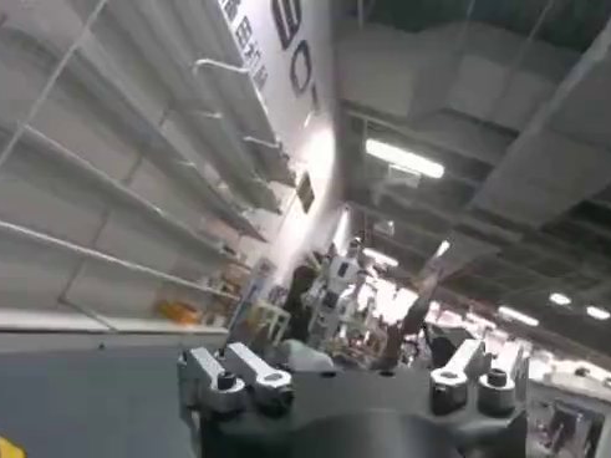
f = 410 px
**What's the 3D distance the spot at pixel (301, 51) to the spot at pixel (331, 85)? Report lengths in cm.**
About 145.8 centimeters.

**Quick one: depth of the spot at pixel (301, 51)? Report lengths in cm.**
About 410.7 centimeters.

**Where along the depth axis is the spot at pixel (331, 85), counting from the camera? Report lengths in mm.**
About 5503 millimeters.

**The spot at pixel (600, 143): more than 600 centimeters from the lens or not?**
No.

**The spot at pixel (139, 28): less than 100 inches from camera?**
Yes.

